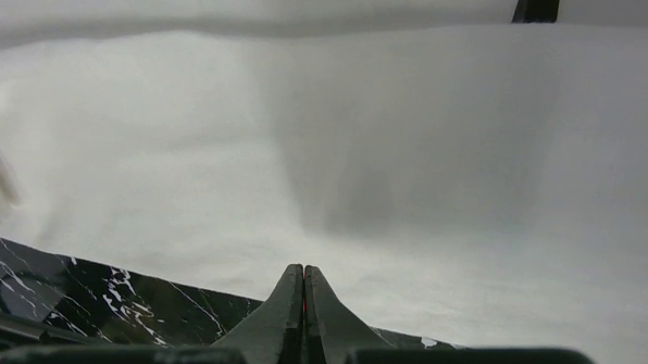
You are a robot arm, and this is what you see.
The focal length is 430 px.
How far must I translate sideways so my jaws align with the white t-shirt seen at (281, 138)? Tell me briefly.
About 0.7cm left, I think.
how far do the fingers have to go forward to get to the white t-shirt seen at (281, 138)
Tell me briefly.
Estimated 3.0cm.
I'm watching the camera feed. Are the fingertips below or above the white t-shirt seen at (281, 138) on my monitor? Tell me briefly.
In the photo, the fingertips are below the white t-shirt seen at (281, 138).
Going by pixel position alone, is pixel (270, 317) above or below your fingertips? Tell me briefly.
In the frame, pixel (270, 317) is below the fingertips.
